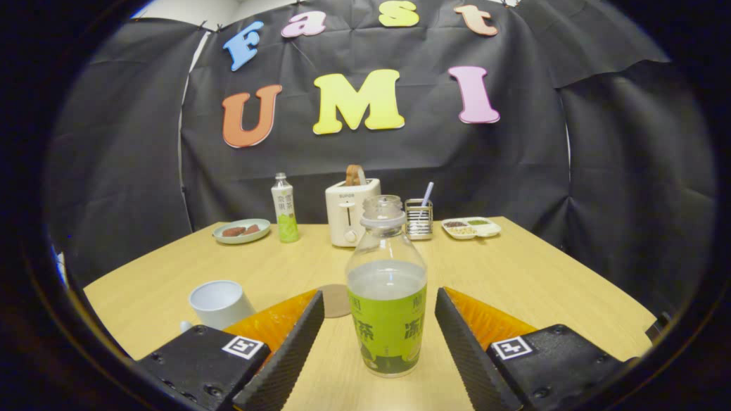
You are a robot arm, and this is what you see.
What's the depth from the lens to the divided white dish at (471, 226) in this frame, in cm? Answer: 57.2 cm
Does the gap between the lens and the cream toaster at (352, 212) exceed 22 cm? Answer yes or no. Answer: yes
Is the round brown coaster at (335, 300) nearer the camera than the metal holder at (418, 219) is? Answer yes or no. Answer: yes
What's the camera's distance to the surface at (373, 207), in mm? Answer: 155 mm
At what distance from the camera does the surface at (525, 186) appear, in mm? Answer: 708 mm
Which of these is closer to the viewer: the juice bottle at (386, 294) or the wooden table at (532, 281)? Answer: the juice bottle
